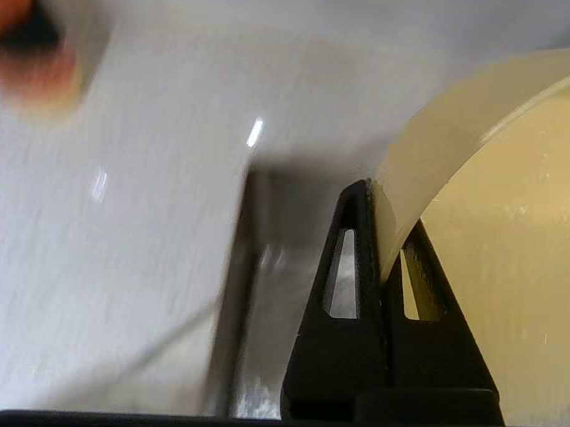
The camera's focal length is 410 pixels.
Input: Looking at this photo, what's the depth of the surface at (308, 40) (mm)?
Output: around 366 mm
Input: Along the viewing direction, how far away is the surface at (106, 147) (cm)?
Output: around 32.2 cm
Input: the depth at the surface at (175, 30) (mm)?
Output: around 372 mm
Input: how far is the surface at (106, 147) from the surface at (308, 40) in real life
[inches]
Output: around 7.5 in
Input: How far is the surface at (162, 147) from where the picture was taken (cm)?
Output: around 32.7 cm
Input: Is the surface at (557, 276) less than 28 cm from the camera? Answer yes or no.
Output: yes
